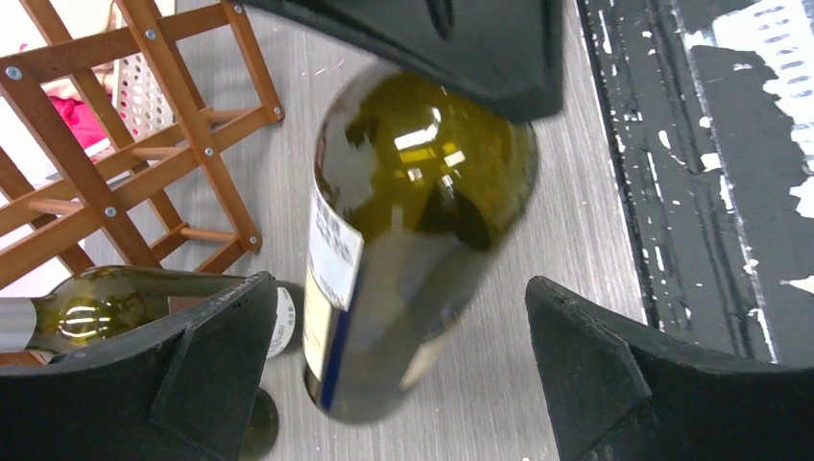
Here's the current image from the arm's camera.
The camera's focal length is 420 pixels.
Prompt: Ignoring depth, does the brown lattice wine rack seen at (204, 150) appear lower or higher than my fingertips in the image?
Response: higher

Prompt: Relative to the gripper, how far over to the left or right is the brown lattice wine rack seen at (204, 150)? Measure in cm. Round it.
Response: left 19 cm

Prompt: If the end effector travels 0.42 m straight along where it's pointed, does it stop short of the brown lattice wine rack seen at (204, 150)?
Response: no

